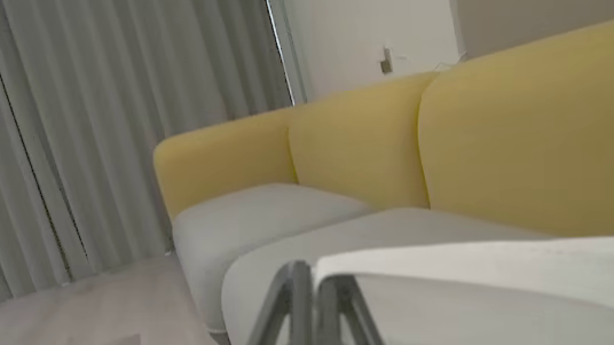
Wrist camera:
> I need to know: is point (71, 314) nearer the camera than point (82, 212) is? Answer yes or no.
Yes
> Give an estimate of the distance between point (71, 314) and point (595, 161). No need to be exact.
Close to 7ft.
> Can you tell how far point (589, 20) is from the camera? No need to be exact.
Around 4ft.
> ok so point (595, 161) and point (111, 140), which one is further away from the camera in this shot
Point (111, 140) is further.
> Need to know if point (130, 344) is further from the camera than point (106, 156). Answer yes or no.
No
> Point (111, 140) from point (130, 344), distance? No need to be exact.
roughly 5ft
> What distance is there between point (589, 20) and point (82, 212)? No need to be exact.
9ft or so.
